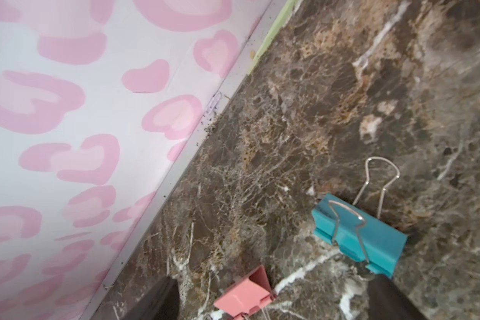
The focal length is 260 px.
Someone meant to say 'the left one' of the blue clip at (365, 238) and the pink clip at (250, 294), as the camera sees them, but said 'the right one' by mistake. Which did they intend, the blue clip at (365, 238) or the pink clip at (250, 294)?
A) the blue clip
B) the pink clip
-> B
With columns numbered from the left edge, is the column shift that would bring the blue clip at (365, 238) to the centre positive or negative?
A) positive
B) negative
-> B
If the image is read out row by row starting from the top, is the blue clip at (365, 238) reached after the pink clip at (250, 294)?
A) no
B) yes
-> A
